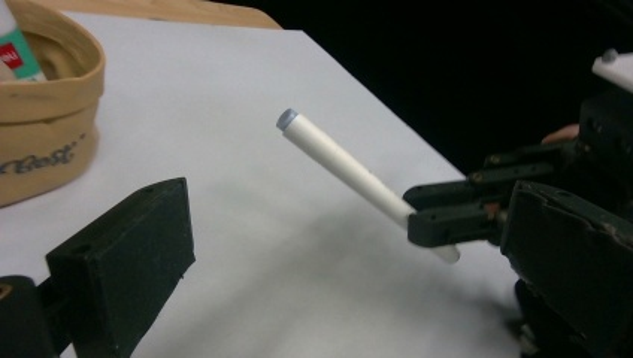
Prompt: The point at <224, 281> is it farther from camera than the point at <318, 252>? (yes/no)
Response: no

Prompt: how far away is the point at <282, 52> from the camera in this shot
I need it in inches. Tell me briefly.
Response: From the lens, the point at <282, 52> is about 18.5 inches away.

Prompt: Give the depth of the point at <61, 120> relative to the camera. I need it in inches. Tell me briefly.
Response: The camera sees the point at <61, 120> at a depth of 6.0 inches.

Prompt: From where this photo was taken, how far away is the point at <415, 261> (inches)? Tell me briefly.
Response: From where the picture was taken, the point at <415, 261> is about 12.2 inches away.

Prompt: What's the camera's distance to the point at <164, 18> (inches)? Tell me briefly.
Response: Seen from the camera, the point at <164, 18> lies at a depth of 16.0 inches.

